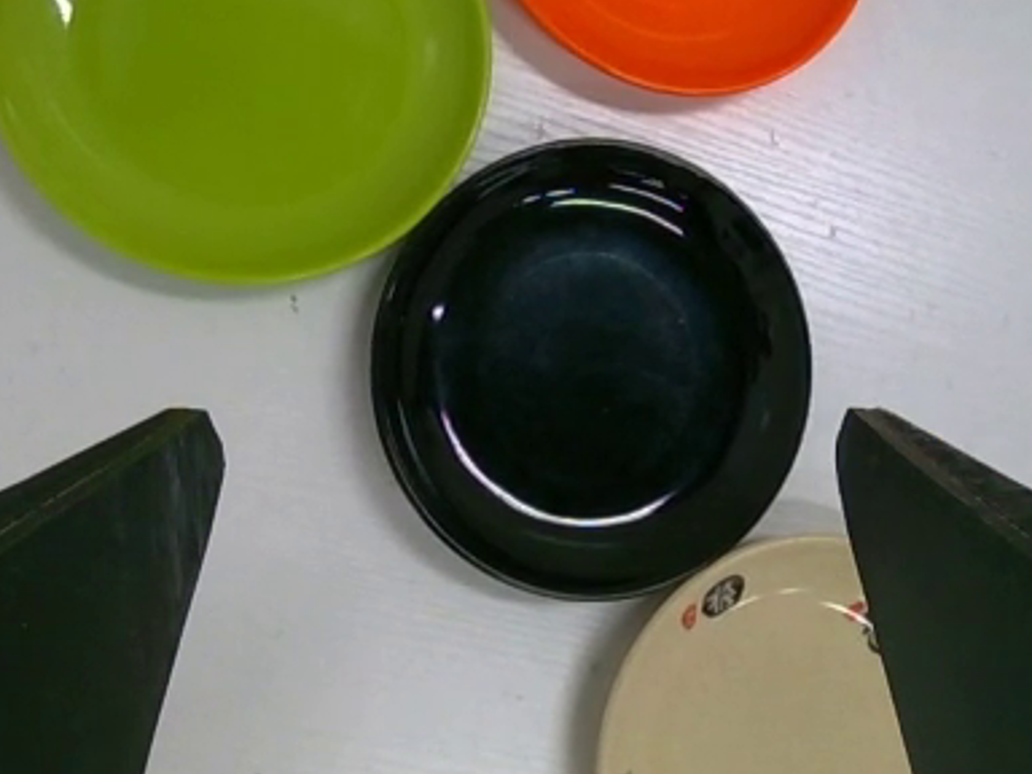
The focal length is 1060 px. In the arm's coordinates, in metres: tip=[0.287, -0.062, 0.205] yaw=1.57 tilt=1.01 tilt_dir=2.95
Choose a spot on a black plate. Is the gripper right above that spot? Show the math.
Black plate: at (595, 366)
Spot straight below the gripper: (381, 422)
Error right in the picture ≈ 0.071 m
Error up in the picture ≈ 0.018 m
Picture right, in the arm's axes = (cos(yaw), sin(yaw)) = (cos(1.57), sin(1.57)) = (0.001, 1.000)
Picture up, in the arm's axes = (-sin(yaw), cos(yaw)) = (-1.000, 0.001)
Move = error right × picture right + error up × picture up = 0.071 × (0.001, 1.000) + 0.018 × (-1.000, 0.001) = (-0.018, 0.071) m
Goal = tip + move = (0.287, -0.062) + (-0.018, 0.071) = (0.269, 0.009) m
Length of the move = √((-0.018)² + 0.071²) = 0.073 m
Lined up (within 0.02 m)? 0.073 ≥ 0.02, so no
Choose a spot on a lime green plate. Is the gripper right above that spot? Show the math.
Lime green plate: at (229, 30)
Spot straight below the gripper: (381, 422)
Error right in the picture ≈ -0.047 m
Error up in the picture ≈ 0.121 m
Picture right, in the arm's axes = (cos(yaw), sin(yaw)) = (cos(1.57), sin(1.57)) = (0.001, 1.000)
Picture up, in the arm's axes = (-sin(yaw), cos(yaw)) = (-1.000, 0.001)
Move = error right × picture right + error up × picture up = -0.047 × (0.001, 1.000) + 0.121 × (-1.000, 0.001) = (-0.121, -0.047) m
Goal = tip + move = (0.287, -0.062) + (-0.121, -0.047) = (0.166, -0.109) m
Length of the move = √((-0.121)² + (-0.047)²) = 0.130 m
Lined up (within 0.02 m)? 0.130 ≥ 0.02, so no
